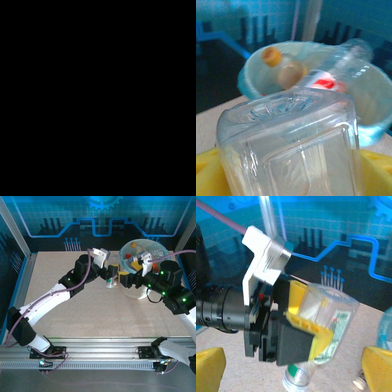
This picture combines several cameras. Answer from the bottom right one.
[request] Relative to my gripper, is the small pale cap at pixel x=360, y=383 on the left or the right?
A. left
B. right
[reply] B.
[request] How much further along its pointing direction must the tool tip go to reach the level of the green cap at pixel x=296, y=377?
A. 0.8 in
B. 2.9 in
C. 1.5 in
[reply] B.
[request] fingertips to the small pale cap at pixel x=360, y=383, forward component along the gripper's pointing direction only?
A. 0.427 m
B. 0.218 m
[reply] B.
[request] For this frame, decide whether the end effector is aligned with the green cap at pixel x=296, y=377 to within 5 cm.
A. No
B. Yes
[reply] A.
